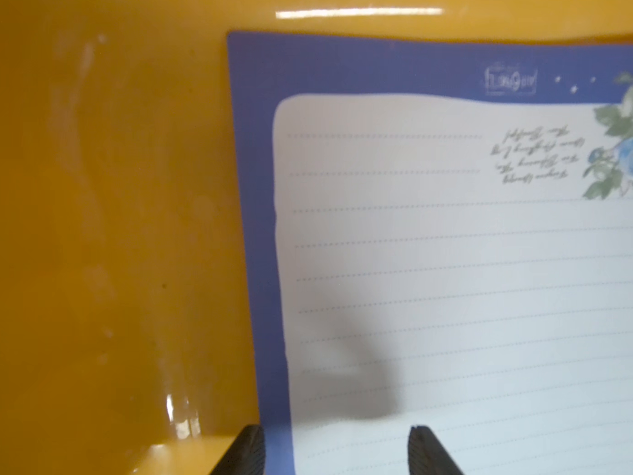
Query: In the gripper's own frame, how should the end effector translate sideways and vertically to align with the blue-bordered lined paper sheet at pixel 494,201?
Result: 4.9 centimetres right / 6.2 centimetres up.
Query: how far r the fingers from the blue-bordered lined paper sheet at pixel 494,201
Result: 8.4 centimetres.
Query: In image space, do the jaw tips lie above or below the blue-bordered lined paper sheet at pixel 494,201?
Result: Below.
